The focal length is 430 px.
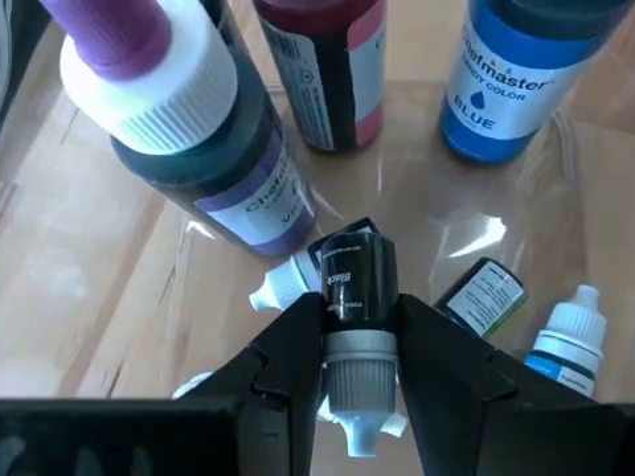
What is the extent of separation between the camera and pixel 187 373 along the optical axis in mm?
157

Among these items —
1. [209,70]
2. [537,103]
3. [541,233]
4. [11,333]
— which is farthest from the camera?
[11,333]

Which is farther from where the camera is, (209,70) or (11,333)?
(11,333)

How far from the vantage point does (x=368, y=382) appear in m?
0.09

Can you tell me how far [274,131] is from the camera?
9.9 centimetres

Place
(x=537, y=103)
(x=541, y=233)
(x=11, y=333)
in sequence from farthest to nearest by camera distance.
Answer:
(x=11, y=333)
(x=541, y=233)
(x=537, y=103)

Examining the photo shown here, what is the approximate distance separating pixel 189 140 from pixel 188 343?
4.00 inches

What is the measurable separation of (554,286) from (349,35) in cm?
10.6

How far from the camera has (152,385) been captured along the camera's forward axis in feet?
0.52

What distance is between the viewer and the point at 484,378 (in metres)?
0.06

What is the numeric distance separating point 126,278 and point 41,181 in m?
0.06

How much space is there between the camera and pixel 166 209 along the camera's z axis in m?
0.17

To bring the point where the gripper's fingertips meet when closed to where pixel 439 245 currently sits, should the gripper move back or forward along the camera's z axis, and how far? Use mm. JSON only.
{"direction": "forward", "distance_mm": 44}

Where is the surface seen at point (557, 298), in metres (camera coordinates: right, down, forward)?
(0.081, 0.020, 0.142)

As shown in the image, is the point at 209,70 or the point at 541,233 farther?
the point at 541,233

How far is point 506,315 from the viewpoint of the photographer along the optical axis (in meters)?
0.14

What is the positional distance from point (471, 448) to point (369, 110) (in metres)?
0.10

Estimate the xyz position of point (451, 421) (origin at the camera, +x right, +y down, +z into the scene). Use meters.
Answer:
(0.022, 0.031, 0.070)

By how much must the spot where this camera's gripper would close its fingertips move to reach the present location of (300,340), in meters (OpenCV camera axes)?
(-0.015, -0.002, -0.032)

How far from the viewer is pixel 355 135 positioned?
150 millimetres

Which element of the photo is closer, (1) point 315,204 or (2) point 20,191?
(1) point 315,204

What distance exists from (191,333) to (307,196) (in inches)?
2.67

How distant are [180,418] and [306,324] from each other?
0.169ft

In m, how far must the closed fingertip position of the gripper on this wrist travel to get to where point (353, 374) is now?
0.02

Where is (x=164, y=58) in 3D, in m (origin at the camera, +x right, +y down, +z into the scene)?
(-0.024, -0.028, 0.068)

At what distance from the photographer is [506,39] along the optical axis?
96mm

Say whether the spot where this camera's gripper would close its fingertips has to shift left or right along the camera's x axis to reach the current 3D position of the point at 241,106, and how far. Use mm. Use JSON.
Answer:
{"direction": "left", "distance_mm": 27}
